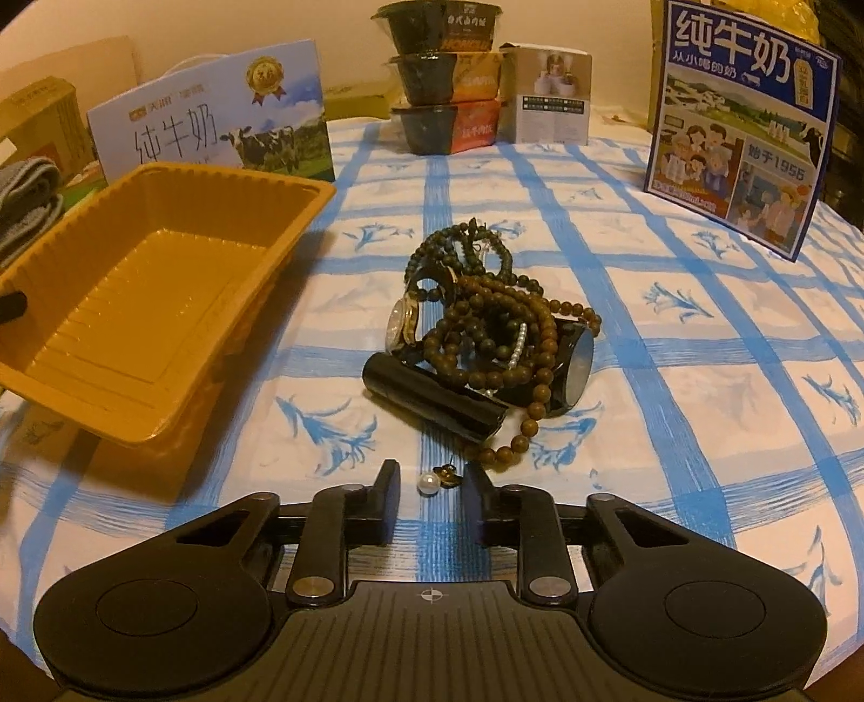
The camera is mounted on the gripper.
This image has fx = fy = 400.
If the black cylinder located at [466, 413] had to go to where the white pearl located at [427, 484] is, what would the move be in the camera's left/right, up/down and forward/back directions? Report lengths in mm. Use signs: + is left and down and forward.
+16, +29, -6
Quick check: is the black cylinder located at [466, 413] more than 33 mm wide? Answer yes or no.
No
